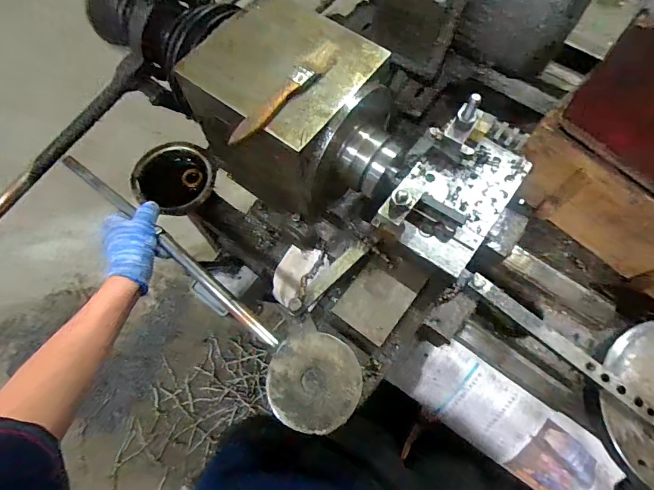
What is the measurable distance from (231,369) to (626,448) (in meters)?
1.08

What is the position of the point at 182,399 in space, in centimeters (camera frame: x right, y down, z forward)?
(-45.6, 49.2, 124.6)

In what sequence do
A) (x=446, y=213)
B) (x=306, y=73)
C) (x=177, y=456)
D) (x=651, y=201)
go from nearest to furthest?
(x=306, y=73)
(x=446, y=213)
(x=651, y=201)
(x=177, y=456)

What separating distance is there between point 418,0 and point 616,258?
483mm

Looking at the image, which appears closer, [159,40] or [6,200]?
[6,200]

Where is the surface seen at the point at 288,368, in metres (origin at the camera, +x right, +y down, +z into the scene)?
(-0.041, 0.134, 0.423)

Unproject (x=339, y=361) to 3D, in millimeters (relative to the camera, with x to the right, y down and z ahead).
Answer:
(14, 126, 422)

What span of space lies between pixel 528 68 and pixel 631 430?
0.47 meters

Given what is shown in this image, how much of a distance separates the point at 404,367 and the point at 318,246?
8.46 inches

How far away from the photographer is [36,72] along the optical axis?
0.46 metres

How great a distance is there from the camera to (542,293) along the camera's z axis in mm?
511

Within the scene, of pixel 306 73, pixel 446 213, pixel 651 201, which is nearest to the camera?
pixel 306 73

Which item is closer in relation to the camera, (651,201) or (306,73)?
(306,73)

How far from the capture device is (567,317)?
0.50m

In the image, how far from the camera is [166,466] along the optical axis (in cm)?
117.3

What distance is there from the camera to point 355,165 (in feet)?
1.39

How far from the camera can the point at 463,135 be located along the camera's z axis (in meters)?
0.45

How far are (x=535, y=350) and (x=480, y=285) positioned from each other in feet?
0.38

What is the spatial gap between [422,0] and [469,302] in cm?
40.0

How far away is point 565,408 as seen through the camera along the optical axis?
459mm

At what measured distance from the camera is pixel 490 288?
46.2 centimetres

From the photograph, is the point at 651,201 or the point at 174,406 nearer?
the point at 651,201

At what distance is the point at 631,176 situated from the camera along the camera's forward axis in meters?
0.50
